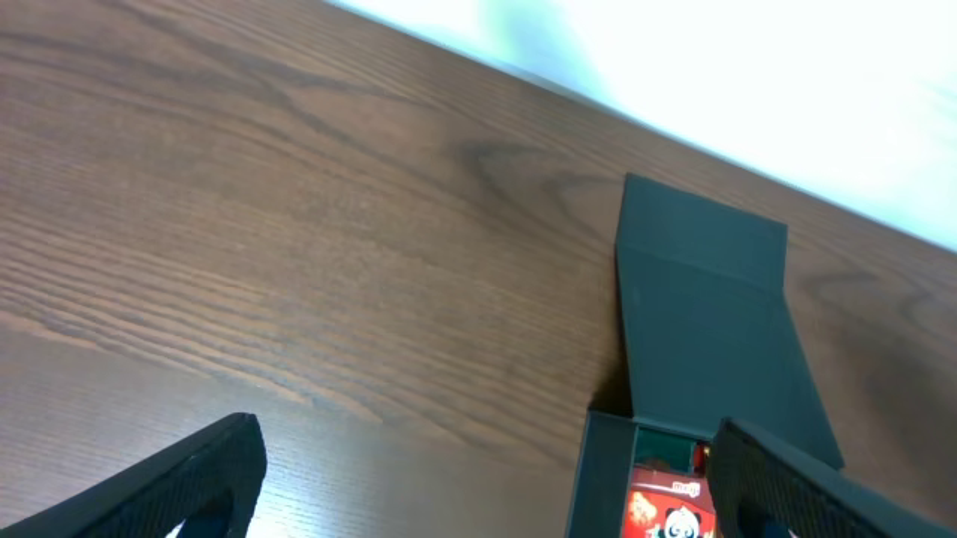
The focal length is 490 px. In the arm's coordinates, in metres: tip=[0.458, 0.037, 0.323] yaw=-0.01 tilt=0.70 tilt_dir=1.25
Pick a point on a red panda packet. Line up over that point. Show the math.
Red panda packet: pixel (669, 510)
Where the gripper would land: (381, 385)
Offset right in the image ≈ 0.206 m
Offset up in the image ≈ -0.087 m
Image right, in the arm's axes = (cos(yaw), sin(yaw)) = (cos(-0.01), sin(-0.01)) = (1.000, -0.010)
Image up, in the arm's axes = (-sin(yaw), cos(yaw)) = (0.010, 1.000)
Move = offset right × image right + offset up × image up = 0.206 × (1.000, -0.010) + (-0.087) × (0.010, 1.000) = (0.205, -0.089) m
Target = tip + move = (0.458, 0.037) + (0.205, -0.089) = (0.663, -0.052) m
Distance to move = √(0.205² + (-0.089)²) = 0.223 m
Lined up to begin with (within 0.02 m)? 0.223 ≥ 0.02, so no
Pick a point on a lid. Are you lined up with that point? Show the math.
Lid: pixel (715, 357)
Where the gripper would land: (381, 385)
Offset right in the image ≈ 0.288 m
Offset up in the image ≈ 0.025 m
Image right, in the arm's axes = (cos(yaw), sin(yaw)) = (cos(-0.01), sin(-0.01)) = (1.000, -0.010)
Image up, in the arm's axes = (-sin(yaw), cos(yaw)) = (0.010, 1.000)
Move = offset right × image right + offset up × image up = 0.288 × (1.000, -0.010) + 0.025 × (0.010, 1.000) = (0.288, 0.022) m
Target = tip + move = (0.458, 0.037) + (0.288, 0.022) = (0.746, 0.059) m
Distance to move = √(0.288² + 0.022²) = 0.289 m
Lined up (within 0.02 m)? 0.289 ≥ 0.02, so no
